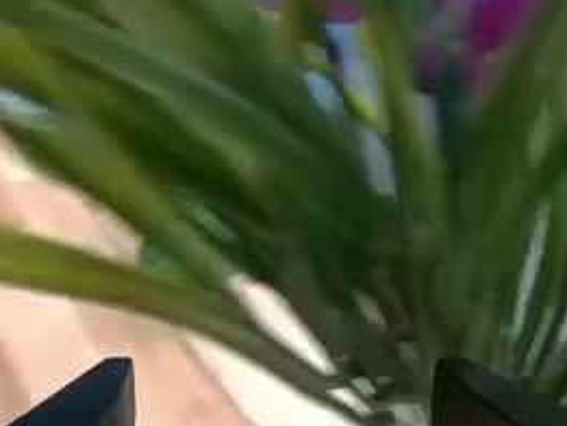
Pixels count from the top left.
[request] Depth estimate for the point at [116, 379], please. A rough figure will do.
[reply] 92 millimetres
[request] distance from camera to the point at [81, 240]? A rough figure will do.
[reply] 447 millimetres
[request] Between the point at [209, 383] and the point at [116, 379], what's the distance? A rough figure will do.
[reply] 288 millimetres
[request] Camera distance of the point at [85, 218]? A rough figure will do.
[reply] 468 millimetres
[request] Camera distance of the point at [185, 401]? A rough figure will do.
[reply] 356 millimetres
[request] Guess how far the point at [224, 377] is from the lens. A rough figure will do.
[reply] 377 millimetres
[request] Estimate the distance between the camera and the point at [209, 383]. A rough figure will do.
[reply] 371 millimetres
